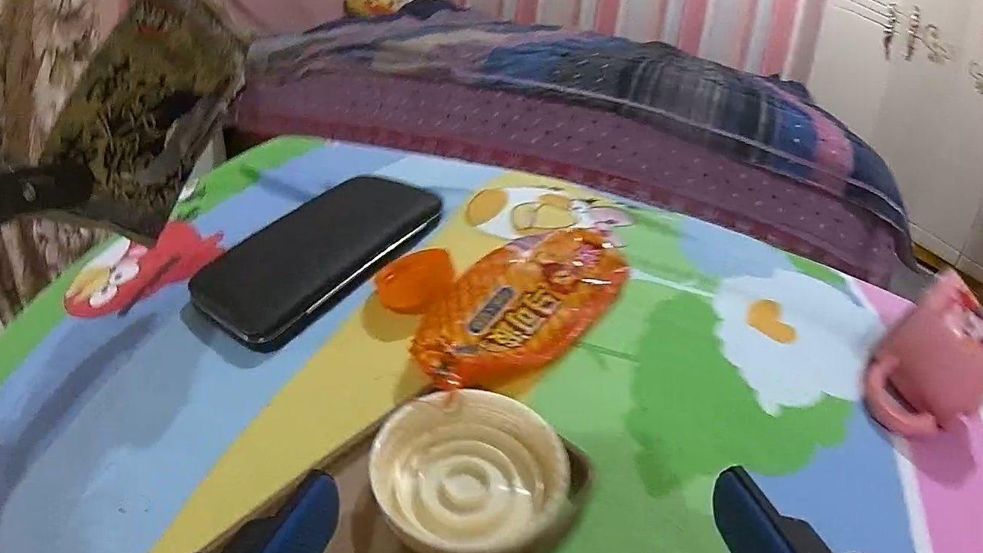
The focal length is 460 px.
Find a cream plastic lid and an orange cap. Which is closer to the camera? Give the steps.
Cream plastic lid: pixel (470, 474), depth ≈ 14.3 cm
Orange cap: pixel (410, 280), depth ≈ 22.1 cm
Comparison: 14.3 < 22.1
Answer: cream plastic lid
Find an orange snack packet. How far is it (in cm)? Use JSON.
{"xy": [522, 310], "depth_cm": 22.0}
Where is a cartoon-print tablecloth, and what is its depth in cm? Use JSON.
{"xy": [709, 369], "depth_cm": 20.9}
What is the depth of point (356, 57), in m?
1.015
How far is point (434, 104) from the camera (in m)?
0.998
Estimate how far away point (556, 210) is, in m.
0.297
